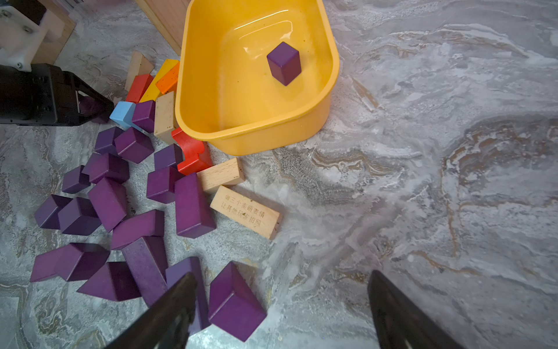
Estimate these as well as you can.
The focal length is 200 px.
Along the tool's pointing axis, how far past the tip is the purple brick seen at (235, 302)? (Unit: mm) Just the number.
36
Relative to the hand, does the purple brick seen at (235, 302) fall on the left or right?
left
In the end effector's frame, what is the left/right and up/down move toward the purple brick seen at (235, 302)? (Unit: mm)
37 left and 74 down
